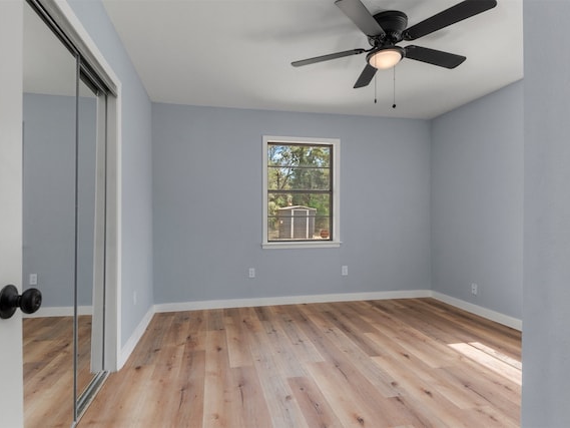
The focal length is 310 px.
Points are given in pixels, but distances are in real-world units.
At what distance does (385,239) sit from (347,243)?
0.56 meters

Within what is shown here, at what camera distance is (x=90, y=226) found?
1.94 meters

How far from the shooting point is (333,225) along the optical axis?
4226 millimetres

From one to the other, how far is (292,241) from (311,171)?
0.98 metres

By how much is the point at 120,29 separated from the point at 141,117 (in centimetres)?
100

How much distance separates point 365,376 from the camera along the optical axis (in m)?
2.23

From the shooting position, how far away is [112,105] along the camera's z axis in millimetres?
2232

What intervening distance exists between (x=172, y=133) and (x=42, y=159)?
2.47 meters

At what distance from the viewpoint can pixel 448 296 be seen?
163 inches

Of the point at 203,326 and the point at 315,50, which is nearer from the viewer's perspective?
the point at 315,50

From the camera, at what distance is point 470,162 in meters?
3.79

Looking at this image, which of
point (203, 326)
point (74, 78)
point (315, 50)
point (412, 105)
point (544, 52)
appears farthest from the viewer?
point (412, 105)

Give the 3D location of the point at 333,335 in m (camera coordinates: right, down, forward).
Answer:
(0.46, 1.18, 2.99)

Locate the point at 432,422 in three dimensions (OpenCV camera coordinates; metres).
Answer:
(0.83, 1.17, 1.75)

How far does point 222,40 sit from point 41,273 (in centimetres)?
202

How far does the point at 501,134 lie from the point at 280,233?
274 cm

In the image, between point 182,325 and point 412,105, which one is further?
point 412,105

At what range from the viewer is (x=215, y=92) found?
340 cm

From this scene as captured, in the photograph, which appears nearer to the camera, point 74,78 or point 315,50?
point 74,78

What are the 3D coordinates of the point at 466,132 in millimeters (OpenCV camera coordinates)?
(2222, -995, 3840)

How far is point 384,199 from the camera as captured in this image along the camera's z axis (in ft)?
14.2

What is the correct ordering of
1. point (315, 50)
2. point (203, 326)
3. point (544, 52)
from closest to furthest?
point (544, 52)
point (315, 50)
point (203, 326)

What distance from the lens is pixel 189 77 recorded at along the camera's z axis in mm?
3019
